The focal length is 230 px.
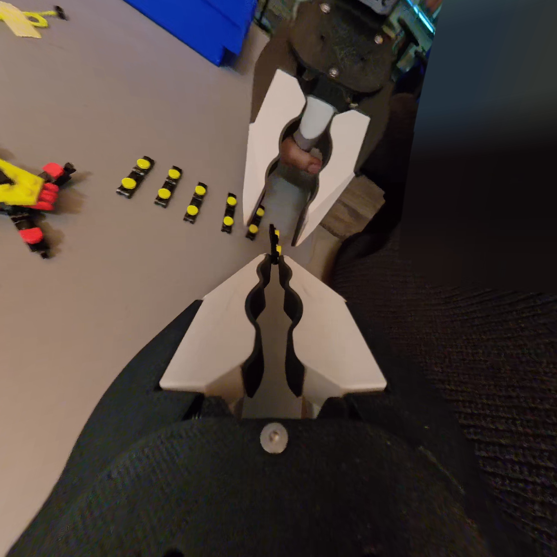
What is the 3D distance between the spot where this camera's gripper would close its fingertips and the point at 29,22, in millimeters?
275

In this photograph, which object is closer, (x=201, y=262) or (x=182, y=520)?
(x=182, y=520)

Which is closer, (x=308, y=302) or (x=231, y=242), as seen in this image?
(x=308, y=302)

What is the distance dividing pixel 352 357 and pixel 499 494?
0.12 metres

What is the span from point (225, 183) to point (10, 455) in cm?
22.1

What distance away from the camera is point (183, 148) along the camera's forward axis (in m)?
0.22

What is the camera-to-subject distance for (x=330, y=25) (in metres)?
0.15

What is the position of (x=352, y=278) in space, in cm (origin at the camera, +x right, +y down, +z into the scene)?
(7.4, 0.0, 23.4)

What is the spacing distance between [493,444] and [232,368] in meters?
0.14

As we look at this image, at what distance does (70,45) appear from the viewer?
19.9 cm

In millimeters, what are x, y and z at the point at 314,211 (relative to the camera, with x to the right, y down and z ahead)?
(24, -45, 156)

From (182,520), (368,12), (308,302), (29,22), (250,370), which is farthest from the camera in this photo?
(29,22)

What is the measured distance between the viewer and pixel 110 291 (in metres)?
0.14

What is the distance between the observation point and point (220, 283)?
18.3 centimetres

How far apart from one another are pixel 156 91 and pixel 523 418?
0.37m

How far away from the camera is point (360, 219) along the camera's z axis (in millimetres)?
1770

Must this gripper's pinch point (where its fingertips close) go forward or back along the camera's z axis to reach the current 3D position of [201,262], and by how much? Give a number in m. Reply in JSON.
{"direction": "forward", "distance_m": 0.029}

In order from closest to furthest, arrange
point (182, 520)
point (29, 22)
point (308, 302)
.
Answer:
point (182, 520), point (308, 302), point (29, 22)

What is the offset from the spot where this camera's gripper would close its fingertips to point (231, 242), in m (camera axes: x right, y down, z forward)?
(-0.041, -0.017, 0.052)

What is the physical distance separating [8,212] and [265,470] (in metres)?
0.18

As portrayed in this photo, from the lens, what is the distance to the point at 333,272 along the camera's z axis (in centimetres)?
27.9

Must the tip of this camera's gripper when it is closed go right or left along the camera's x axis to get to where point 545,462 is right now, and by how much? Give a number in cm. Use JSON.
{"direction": "right", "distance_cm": 11.9}

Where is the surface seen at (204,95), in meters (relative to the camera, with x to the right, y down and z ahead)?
(-0.085, -0.210, 0.269)

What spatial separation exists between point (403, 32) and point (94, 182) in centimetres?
256.2

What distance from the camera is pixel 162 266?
165 millimetres

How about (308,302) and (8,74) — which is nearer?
(308,302)

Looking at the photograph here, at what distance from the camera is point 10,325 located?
11.5 centimetres
